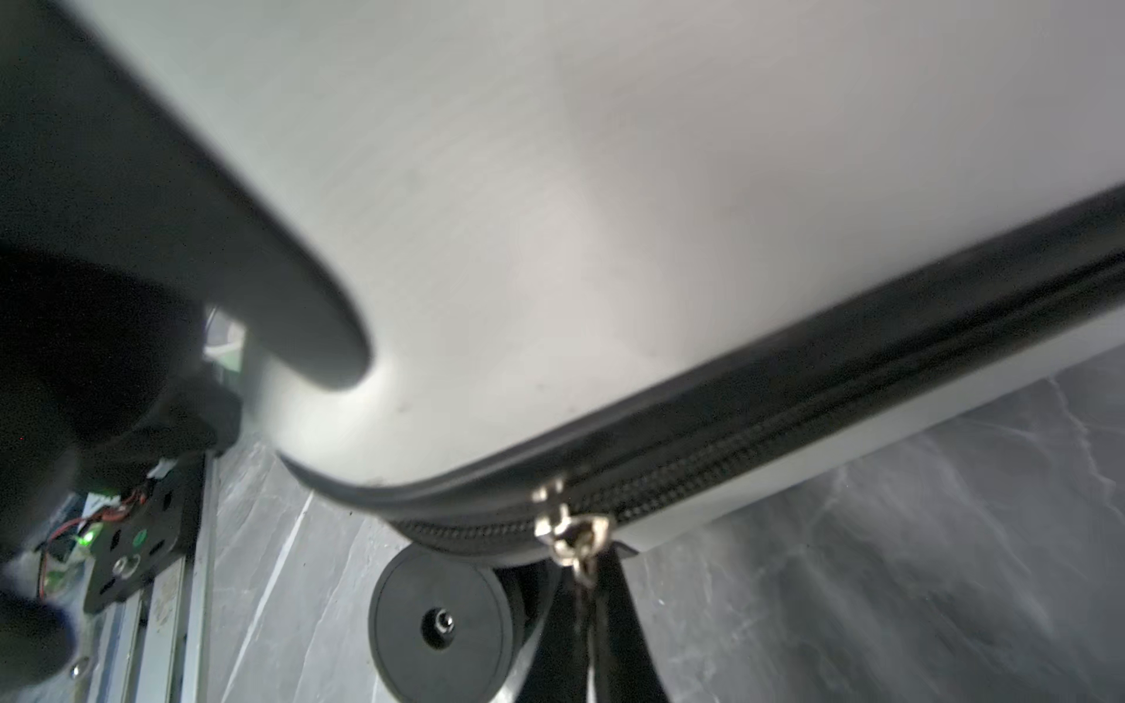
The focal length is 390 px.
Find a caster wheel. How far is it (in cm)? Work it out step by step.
Pixel: (447, 621)
Edge pixels: (368, 613), (516, 653)
Apparent size = √((516 - 368)² + (653 - 613)²) = 153 px
True size ≈ 5.9 cm
Depth = focal length · true size / apparent size = 390 · 5.9 / 153 = 15.0 cm
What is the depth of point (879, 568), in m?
0.147
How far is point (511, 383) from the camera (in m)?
0.058
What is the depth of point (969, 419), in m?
0.163
